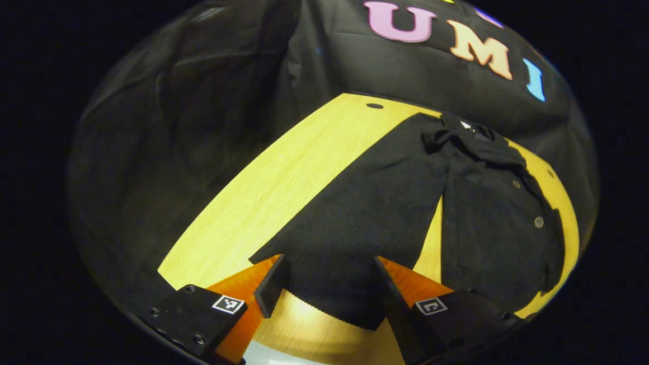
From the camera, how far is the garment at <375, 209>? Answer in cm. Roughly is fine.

18 centimeters.

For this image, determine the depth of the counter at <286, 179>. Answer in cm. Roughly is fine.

22 centimeters.

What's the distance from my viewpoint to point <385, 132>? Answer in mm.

329 millimeters.

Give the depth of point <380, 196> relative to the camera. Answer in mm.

195 millimeters.

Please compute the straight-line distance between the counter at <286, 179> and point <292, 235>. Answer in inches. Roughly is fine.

4 inches.

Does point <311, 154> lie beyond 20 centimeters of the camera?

Yes.

